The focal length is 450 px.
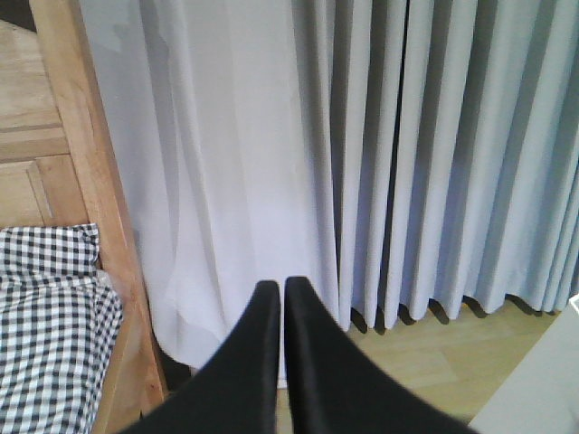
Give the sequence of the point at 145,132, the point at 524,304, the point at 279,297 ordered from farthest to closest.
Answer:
the point at 524,304, the point at 145,132, the point at 279,297

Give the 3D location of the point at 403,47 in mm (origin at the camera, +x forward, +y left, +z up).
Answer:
(1015, -279, 341)

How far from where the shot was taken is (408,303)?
1.395 meters

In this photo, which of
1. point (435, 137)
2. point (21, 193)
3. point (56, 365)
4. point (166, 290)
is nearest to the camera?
point (56, 365)

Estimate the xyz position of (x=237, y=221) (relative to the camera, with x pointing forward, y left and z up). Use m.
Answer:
(0.999, 0.095, -0.052)

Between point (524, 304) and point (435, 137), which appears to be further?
point (524, 304)

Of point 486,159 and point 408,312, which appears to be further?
point 408,312

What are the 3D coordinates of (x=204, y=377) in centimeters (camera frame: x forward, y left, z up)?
(7.4, 1.3, -3.0)

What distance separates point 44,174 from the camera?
833 millimetres

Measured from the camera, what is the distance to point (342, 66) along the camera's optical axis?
3.377 feet

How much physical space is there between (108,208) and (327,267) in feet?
1.997

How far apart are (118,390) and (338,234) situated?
0.658 metres

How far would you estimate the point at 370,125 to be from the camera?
3.702ft

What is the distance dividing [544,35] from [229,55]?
750 mm

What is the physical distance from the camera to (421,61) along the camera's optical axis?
3.356 feet

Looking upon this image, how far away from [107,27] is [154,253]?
47.8 cm

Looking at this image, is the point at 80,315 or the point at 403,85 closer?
the point at 80,315

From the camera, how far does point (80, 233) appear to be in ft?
2.853

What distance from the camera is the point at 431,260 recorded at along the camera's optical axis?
1304 millimetres

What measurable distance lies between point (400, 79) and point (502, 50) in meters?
0.237

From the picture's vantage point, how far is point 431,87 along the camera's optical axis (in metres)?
1.108

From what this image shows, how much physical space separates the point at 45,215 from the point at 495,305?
4.172 ft

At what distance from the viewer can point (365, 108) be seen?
3.499ft
